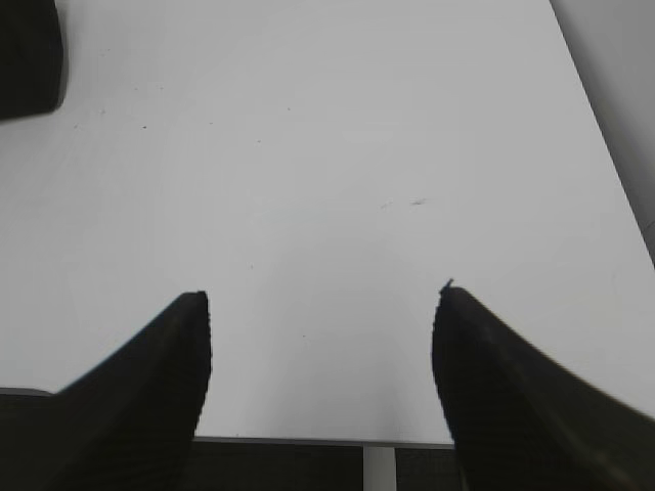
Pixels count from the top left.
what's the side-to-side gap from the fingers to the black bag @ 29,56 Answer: left by 21.6 cm
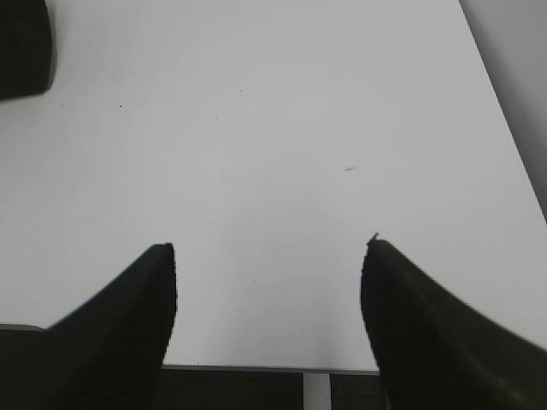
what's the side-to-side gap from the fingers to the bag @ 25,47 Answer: left by 21.6 cm
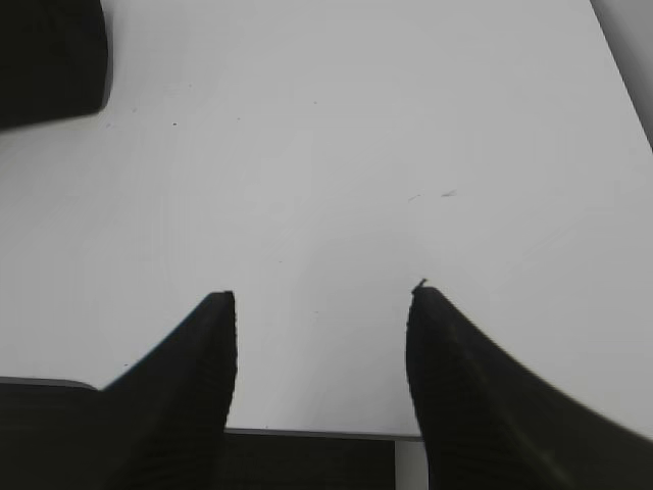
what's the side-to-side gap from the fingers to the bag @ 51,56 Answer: left by 20.3 cm
